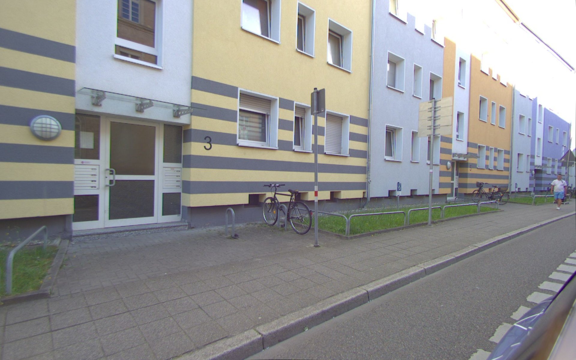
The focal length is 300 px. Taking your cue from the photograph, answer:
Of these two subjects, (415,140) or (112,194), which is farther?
(415,140)

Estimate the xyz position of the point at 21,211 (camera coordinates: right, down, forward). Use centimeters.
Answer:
(-414, 53, 470)

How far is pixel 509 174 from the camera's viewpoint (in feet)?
67.9

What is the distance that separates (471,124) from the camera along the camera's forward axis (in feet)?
54.1

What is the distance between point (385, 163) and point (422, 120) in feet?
9.74

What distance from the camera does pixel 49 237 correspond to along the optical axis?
199 inches

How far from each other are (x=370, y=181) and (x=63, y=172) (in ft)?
29.5

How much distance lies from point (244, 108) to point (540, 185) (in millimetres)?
29105

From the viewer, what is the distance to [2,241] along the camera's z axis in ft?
15.2

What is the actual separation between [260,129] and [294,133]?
96 centimetres

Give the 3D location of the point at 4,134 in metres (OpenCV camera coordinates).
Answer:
(-4.28, -0.63, 4.56)

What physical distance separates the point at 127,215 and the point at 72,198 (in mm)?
1018

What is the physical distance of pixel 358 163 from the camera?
10576mm

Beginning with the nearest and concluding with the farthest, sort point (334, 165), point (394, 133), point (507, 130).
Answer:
point (334, 165)
point (394, 133)
point (507, 130)

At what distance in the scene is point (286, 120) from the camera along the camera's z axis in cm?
827

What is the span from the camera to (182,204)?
685cm

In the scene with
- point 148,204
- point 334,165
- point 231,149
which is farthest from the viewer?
point 334,165

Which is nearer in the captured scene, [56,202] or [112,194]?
[56,202]

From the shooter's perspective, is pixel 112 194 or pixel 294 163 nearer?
pixel 112 194

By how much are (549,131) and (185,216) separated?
31375 millimetres

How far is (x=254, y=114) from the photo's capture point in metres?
8.20

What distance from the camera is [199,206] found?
6.84 meters

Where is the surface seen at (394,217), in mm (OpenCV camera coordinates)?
(3210, 1130, 8646)
